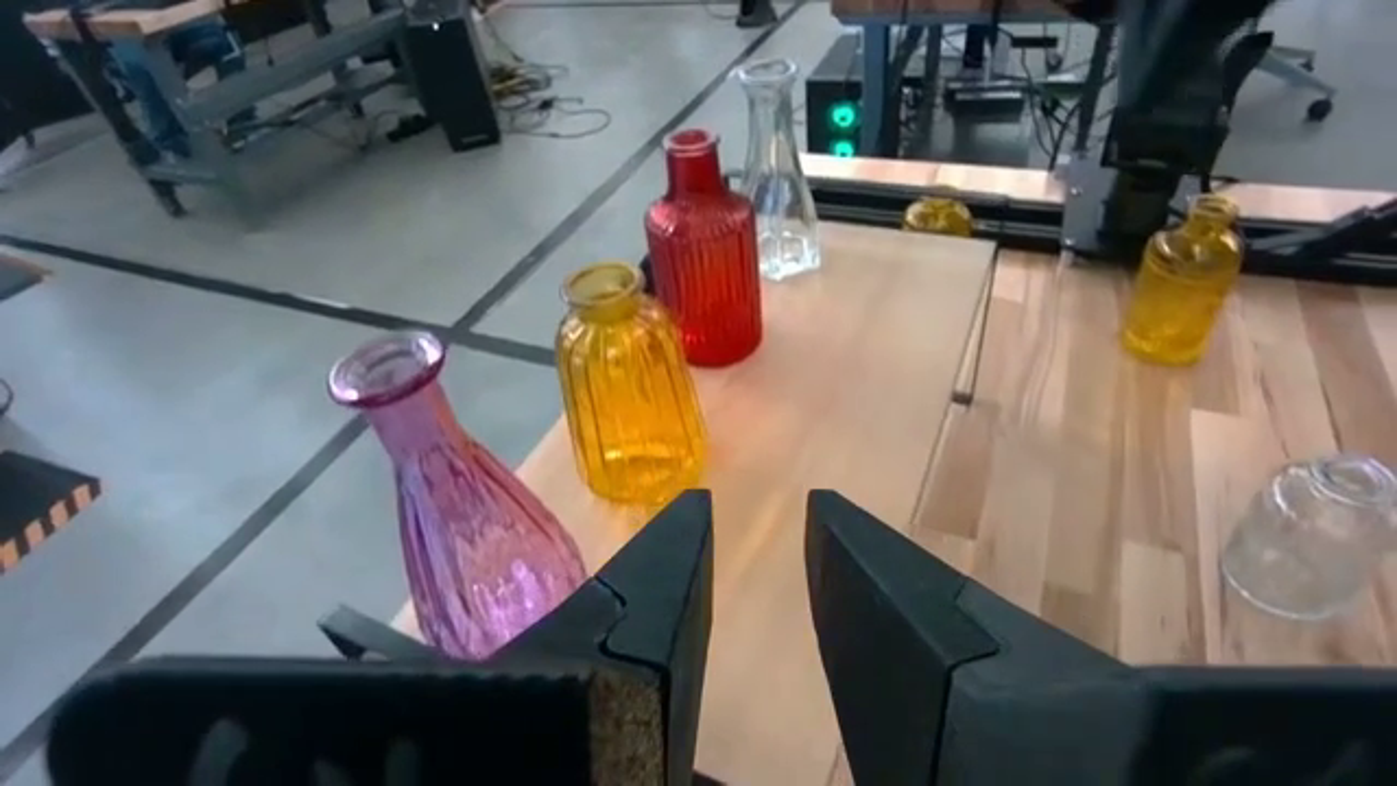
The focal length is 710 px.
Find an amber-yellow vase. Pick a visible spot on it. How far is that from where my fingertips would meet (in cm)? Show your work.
Where the fingertips would meet: at (768, 523), depth ≈ 11.0 cm
Amber-yellow vase: at (623, 372), depth ≈ 30.0 cm
Forward = object depth − fingertip depth = 30.0 − 11.0 = 19.0 cm
Right of the fingertips ≈ -4.4 cm
Down from the fingertips ≈ -3.1 cm
Straight-line distance = √(forward² + right² + down²) = √(19.0² + (-4.4)² + (-3.1)²) = 19.7 cm
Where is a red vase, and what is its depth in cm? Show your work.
Position in the image: (701, 221)
Edge pixels: (692, 129), (710, 364)
Span in the image = √((710 − 692)² + (364 − 129)²) = 236 px
Real span ≈ 12.8 cm
Depth = focal length × real span ÷ span in the image = 710 × 12.8 ÷ 236 = 38.5 cm
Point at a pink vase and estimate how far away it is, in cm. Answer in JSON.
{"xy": [492, 560], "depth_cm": 24.7}
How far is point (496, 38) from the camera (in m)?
4.62
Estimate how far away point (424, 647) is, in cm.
26.0
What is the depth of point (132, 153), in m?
3.14
